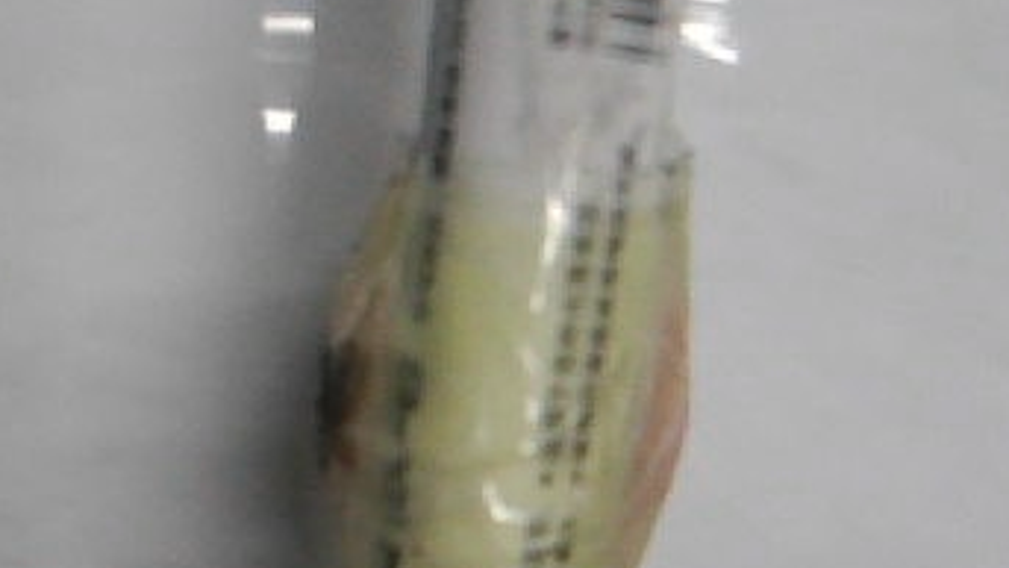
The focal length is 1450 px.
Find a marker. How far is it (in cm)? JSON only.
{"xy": [504, 372], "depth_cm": 8.9}
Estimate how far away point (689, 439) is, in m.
0.137
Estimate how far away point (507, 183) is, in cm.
8.6
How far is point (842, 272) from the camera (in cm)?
13.5
